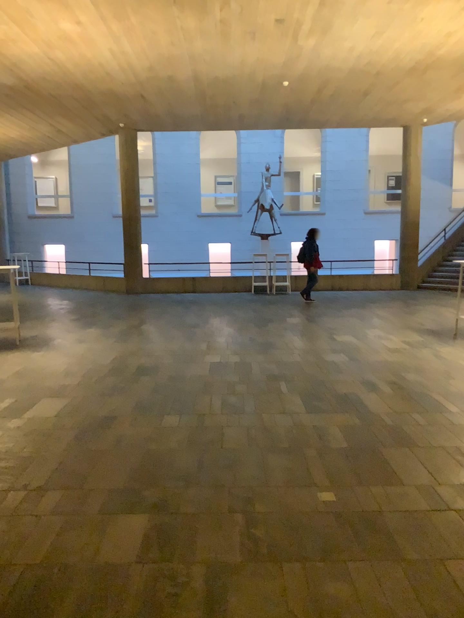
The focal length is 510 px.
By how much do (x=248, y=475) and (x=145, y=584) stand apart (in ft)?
3.80

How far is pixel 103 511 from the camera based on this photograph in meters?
2.90

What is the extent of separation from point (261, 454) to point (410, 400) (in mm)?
1875

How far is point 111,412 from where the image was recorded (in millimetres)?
4562

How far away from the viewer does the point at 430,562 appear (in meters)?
2.43

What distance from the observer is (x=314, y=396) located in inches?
196

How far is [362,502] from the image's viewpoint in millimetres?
2986

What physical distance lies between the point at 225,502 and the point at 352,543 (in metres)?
0.77

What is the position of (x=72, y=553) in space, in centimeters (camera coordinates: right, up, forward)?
(-78, -124, 253)

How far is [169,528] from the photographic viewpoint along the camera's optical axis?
2.72 metres

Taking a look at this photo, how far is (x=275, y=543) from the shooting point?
2594mm

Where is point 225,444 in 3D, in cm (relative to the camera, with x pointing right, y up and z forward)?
(-5, -107, 386)

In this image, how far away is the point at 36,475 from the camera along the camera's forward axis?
3387mm

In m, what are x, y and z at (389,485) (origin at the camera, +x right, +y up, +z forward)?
(0.98, -1.14, 3.19)

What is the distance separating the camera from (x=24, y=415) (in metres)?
4.54
